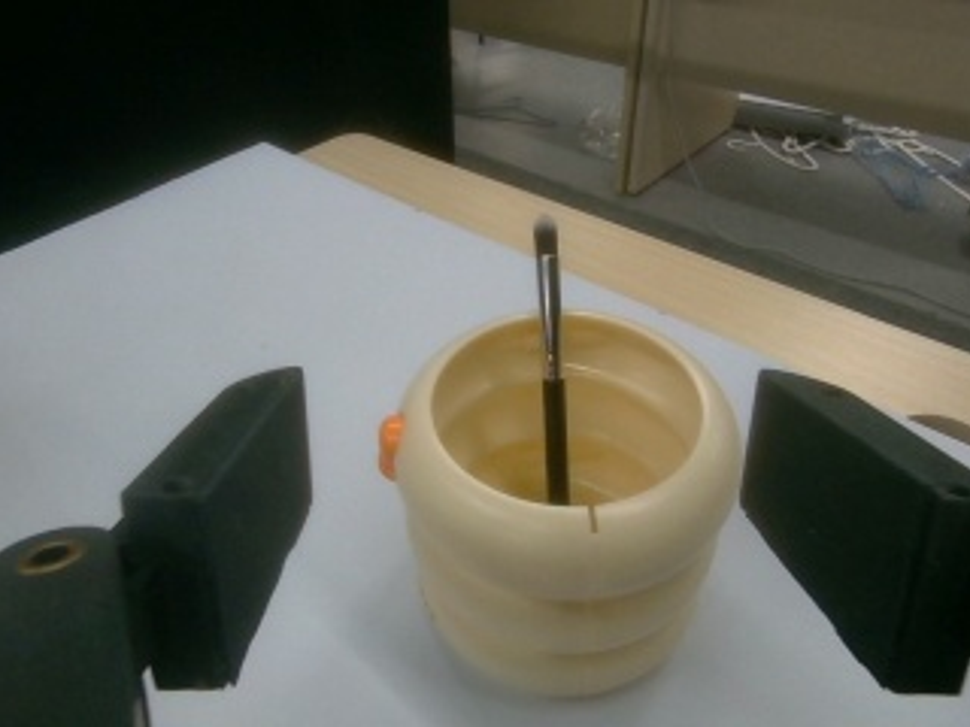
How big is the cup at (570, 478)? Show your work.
True span: about 12.5 cm
Endpoints: (447, 640), (674, 344)
Apparent span = sqrt((674 - 447)^2 + (640 - 344)^2) = 373 px
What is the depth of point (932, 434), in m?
0.30
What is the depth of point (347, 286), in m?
0.42
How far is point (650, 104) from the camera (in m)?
1.69
